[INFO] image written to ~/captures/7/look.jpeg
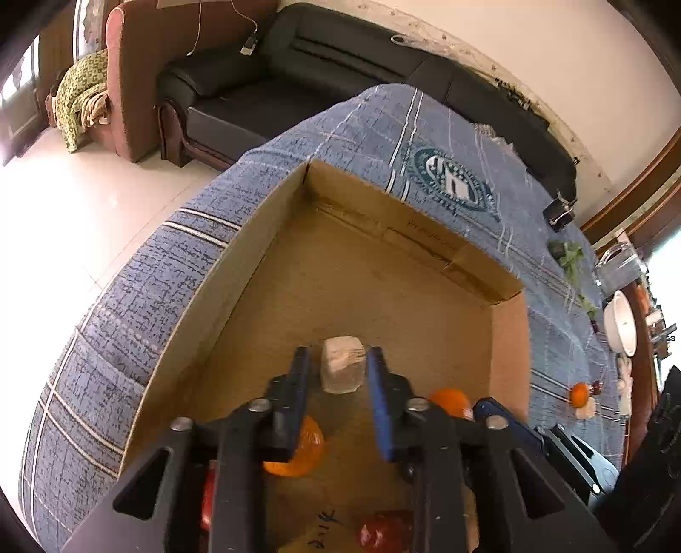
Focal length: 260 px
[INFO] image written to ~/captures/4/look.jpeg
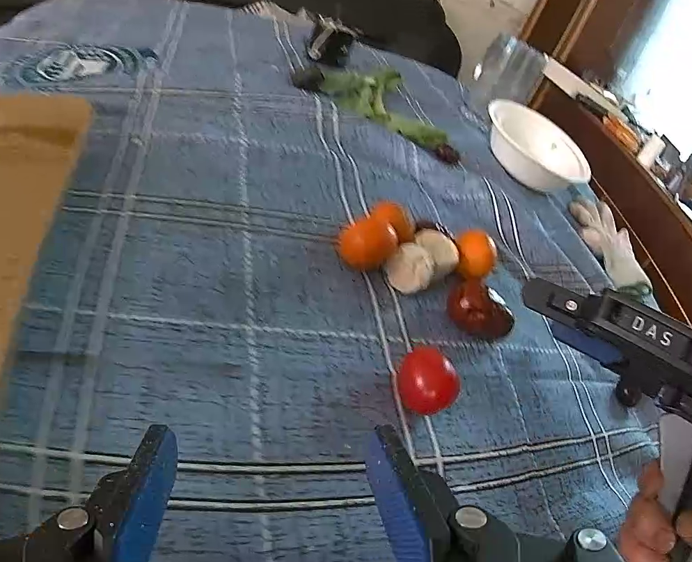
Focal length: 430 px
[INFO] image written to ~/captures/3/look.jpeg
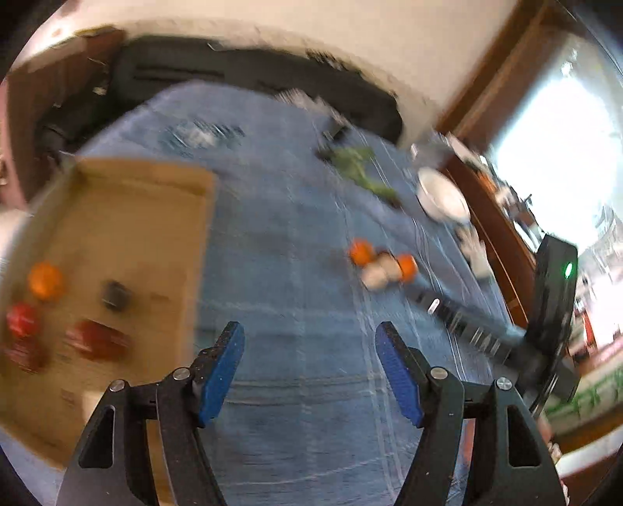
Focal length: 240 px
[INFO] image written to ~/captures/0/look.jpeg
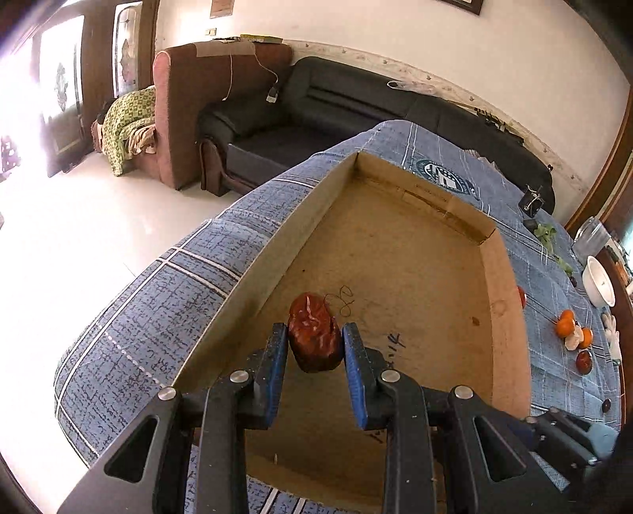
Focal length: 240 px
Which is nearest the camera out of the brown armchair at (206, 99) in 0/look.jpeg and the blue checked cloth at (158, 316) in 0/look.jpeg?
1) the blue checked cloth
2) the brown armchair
1

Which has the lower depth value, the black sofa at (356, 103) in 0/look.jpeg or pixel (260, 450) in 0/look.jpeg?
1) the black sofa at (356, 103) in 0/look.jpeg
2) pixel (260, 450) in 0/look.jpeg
2

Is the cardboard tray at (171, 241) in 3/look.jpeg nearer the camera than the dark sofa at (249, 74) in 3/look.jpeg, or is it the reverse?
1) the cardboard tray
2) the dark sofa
1

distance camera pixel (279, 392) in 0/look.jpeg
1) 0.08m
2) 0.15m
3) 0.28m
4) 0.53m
1

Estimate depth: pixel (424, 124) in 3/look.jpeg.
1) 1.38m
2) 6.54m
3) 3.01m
1

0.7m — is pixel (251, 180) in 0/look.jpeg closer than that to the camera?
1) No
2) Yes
1

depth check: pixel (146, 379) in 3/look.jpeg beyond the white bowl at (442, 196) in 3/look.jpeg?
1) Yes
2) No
2

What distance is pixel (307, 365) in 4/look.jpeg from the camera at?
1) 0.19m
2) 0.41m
1

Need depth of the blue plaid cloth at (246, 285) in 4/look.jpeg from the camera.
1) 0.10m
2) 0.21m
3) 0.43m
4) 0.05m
2

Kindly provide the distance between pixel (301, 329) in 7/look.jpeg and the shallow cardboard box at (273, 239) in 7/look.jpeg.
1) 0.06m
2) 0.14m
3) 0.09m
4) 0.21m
1

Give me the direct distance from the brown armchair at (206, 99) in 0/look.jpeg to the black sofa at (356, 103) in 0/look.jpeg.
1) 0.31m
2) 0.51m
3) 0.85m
3

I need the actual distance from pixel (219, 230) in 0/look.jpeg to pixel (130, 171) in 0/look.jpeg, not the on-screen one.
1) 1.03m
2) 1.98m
2

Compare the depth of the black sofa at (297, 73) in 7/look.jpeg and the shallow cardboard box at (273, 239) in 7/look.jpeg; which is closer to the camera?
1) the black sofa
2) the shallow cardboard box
2

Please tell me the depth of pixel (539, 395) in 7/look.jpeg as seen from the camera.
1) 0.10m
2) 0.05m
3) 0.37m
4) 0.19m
4

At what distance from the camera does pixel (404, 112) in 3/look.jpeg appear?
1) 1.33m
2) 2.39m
1

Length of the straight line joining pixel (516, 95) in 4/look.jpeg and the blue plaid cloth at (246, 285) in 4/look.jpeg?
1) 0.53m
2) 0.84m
1

